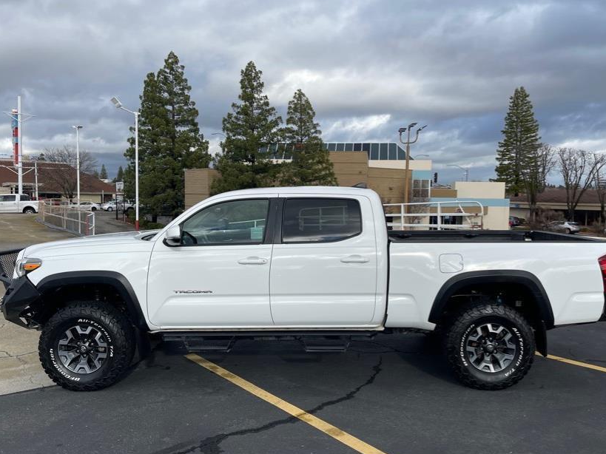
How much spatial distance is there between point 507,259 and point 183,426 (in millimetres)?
3111

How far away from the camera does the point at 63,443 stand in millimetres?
3596

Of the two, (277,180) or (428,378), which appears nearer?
(428,378)

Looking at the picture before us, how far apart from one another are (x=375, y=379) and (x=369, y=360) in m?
0.59

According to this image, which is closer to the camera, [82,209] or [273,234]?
[273,234]

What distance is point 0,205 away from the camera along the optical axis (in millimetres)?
41421

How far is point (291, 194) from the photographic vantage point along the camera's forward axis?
4.66 meters

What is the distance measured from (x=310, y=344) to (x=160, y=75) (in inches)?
1122

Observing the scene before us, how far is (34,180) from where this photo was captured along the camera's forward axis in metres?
74.6

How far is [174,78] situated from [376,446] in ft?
99.0

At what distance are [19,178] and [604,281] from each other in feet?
202

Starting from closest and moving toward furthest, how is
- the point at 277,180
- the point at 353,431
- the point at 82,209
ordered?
1. the point at 353,431
2. the point at 82,209
3. the point at 277,180

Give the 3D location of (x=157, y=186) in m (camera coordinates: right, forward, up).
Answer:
(-8.71, 29.45, 2.43)

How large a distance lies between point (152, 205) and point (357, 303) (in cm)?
2690

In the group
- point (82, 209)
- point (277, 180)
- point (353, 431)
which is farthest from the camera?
point (277, 180)

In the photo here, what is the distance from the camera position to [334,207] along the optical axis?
4606 mm

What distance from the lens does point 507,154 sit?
6528cm

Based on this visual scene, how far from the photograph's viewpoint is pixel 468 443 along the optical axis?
3.58 metres

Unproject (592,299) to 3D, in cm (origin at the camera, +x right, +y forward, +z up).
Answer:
(264, 440, -66)

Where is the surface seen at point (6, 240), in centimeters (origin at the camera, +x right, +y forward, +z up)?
(-1184, 1966, -54)

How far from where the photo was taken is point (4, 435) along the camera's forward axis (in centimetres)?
373

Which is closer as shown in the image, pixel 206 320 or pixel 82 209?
pixel 206 320

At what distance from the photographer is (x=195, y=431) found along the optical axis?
3.76m
